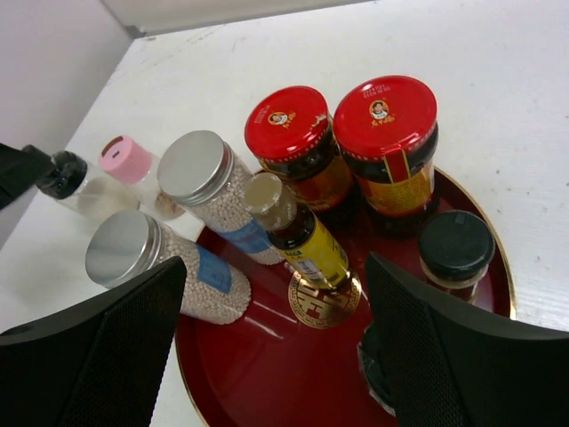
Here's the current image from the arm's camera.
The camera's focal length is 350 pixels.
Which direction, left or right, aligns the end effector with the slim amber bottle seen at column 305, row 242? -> Right
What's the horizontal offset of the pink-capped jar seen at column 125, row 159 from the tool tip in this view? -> 16.3 centimetres to the left
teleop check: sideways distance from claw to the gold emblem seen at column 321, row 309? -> 3.8 centimetres to the right
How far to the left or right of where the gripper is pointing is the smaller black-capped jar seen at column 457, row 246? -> 10.3 centimetres to the right
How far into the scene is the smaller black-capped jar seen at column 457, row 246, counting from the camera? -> 19.9 centimetres
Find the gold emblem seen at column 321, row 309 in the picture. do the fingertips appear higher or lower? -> Higher
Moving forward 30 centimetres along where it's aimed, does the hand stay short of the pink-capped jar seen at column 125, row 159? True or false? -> False
